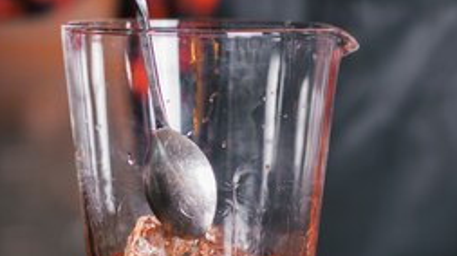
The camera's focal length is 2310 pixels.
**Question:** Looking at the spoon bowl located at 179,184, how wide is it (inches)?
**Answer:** 0.9 inches.

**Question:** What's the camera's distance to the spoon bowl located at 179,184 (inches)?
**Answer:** 29.4 inches.

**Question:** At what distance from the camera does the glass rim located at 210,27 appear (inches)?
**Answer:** 30.0 inches.

